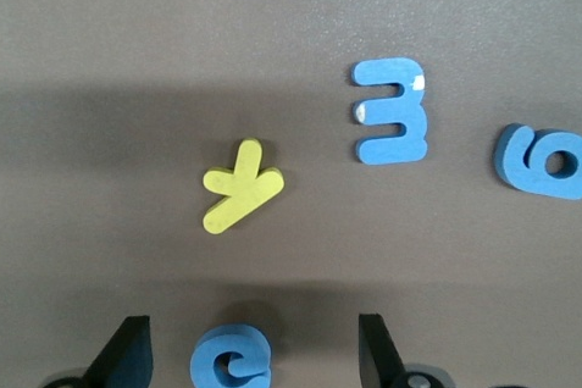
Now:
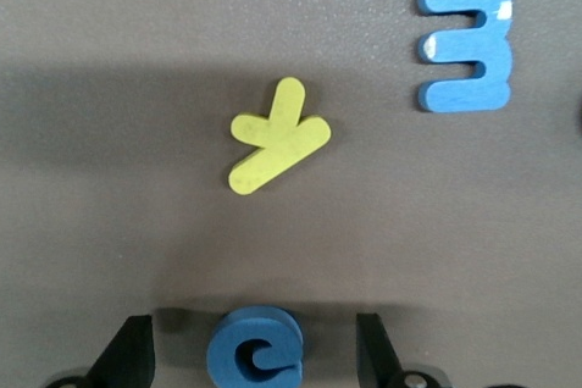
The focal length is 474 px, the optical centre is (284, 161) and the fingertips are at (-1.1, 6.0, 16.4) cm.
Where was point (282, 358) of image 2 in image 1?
[253, 367]
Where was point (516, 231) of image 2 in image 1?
[444, 256]
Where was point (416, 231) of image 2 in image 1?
[361, 258]
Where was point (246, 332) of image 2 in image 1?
[222, 345]
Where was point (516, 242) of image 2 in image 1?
[445, 265]
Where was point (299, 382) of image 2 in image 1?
[268, 386]
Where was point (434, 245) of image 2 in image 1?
[377, 269]
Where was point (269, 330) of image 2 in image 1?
[241, 343]
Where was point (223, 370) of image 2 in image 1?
[204, 378]
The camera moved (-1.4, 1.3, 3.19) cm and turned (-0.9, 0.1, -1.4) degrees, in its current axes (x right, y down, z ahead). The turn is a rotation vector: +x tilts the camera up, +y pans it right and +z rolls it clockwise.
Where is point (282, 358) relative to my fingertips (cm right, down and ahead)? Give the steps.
In image 1: (253, 367)
Lens distortion: small
Without the rotation = (253, 367) rotated by (0.9, -0.1, 1.4) degrees = (247, 357)
Parallax in x = 247 - 282 = -35 px
Pixels from centre = 247 - 284 = -37 px
Depth = (focal length * move right - pixels from centre * move ahead) / parallax = (474 * (-1.4) - (-37) * 3.19) / (-35) = (-663.6 - (-118.03)) / (-35) = -545.57 / (-35) = 15.6 cm
Right of the camera = (x - centre x) * depth / focal length = (282 - 284) * 15.6 / 474 = -0.1 cm
Down from the camera = (y - centre y) * depth / focal length = (358 - 161) * 15.6 / 474 = 6.5 cm
Offset = (right, down, depth) - fingertips = (-0.1, 6.5, 15.6) - (-1.1, 6.0, 16.4) = (1.0, 0.5, -0.8) cm
If I closed now, would that point be between the fingertips? yes
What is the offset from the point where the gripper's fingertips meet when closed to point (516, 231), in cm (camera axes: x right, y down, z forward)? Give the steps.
In image 1: (444, 256)
Lens distortion: small
Without the rotation = (444, 256) rotated by (0.9, -0.1, 1.4) degrees = (440, 252)
Parallax in x = 440 - 516 = -76 px
Pixels from centre = 440 - 284 = 156 px
Depth = (focal length * move right - pixels from centre * move ahead) / parallax = (474 * (-1.4) - 156 * 3.19) / (-76) = (-663.6 - 497.64) / (-76) = -1161.24 / (-76) = 15.3 cm
Right of the camera = (x - centre x) * depth / focal length = (516 - 284) * 15.3 / 474 = 7.5 cm
Down from the camera = (y - centre y) * depth / focal length = (231 - 161) * 15.3 / 474 = 2.3 cm
Offset = (right, down, depth) - fingertips = (7.5, 2.3, 15.3) - (-1.1, 6.0, 16.4) = (8.6, -3.7, -1.1) cm
If I closed now, would that point be between the fingertips? no
